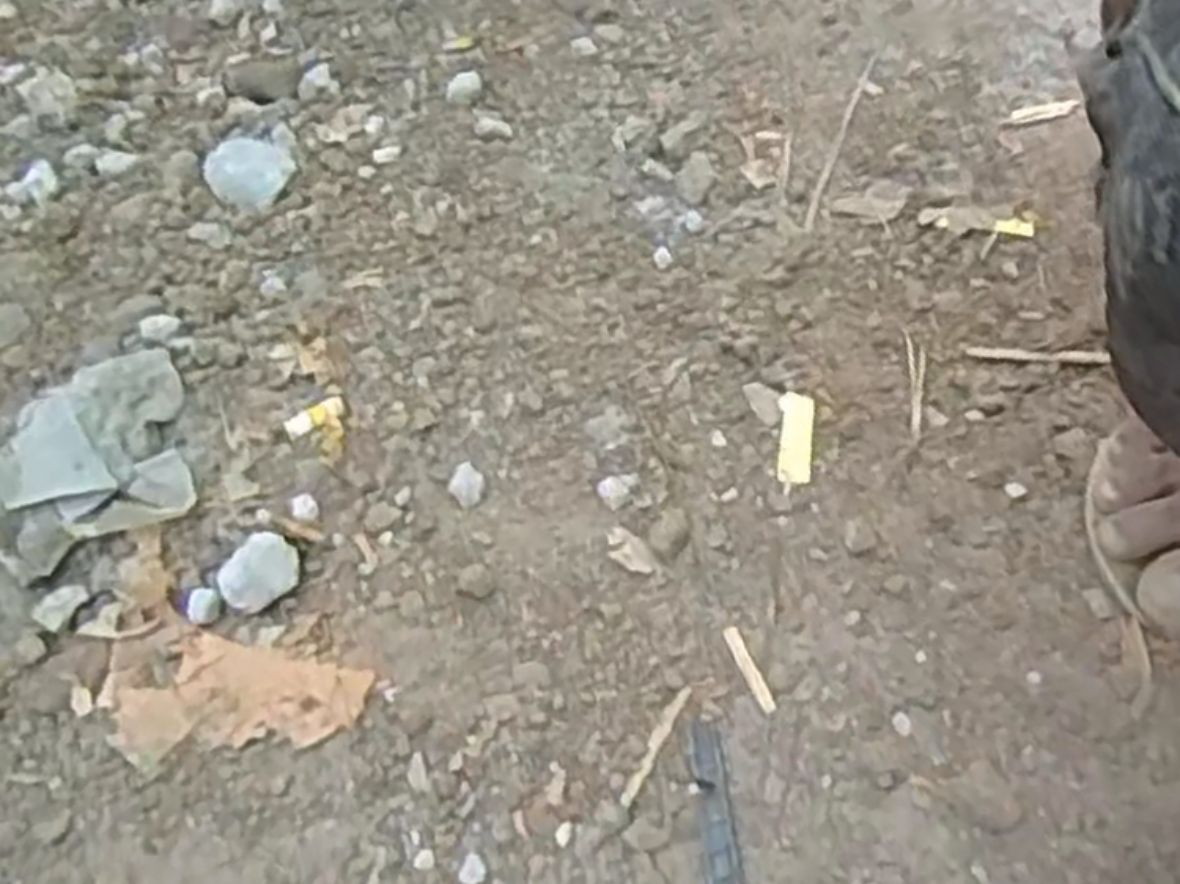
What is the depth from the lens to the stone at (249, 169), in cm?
68.8
